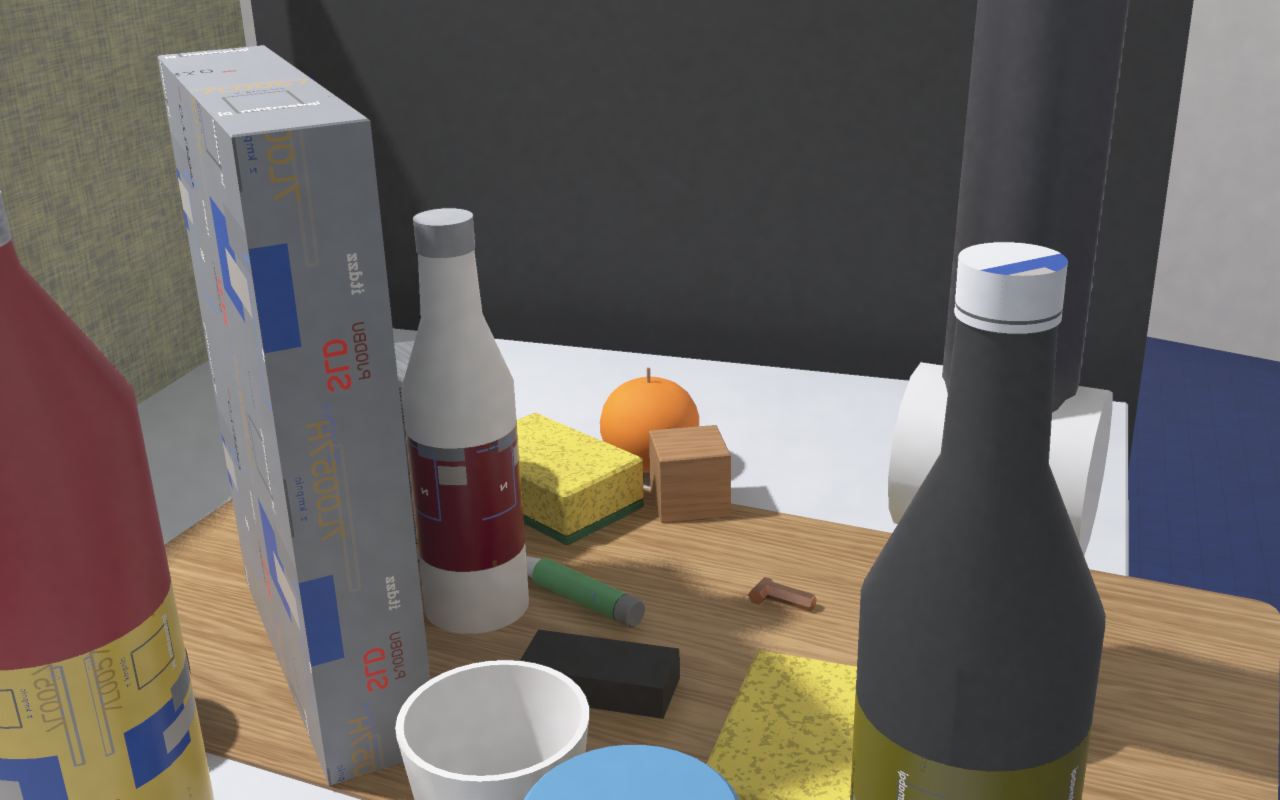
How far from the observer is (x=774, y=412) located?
3.320 ft

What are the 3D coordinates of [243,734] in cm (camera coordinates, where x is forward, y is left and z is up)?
(67.4, 19.8, -16.7)

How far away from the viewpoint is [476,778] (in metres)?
0.50

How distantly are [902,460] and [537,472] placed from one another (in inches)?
11.75

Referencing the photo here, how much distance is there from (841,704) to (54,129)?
67.5 cm

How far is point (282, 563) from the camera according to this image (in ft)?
2.06

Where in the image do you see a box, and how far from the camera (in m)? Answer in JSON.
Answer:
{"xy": [305, 386], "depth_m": 0.558}

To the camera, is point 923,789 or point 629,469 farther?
point 629,469

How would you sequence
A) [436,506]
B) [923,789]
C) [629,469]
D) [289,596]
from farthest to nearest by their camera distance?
1. [629,469]
2. [436,506]
3. [289,596]
4. [923,789]

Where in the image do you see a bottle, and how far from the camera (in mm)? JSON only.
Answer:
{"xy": [462, 441], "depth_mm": 701}

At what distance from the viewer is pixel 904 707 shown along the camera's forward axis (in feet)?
1.36

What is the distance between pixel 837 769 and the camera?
1.931ft

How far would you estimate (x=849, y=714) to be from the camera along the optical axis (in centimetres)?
62.3

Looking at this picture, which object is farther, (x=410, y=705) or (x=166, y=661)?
(x=410, y=705)

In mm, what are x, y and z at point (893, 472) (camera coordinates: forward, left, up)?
(615, -116, -33)

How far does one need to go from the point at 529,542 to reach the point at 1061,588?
482 millimetres

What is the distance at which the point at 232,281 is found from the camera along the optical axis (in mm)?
588

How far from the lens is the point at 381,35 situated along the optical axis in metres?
1.15

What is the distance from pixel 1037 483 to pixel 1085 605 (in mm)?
42
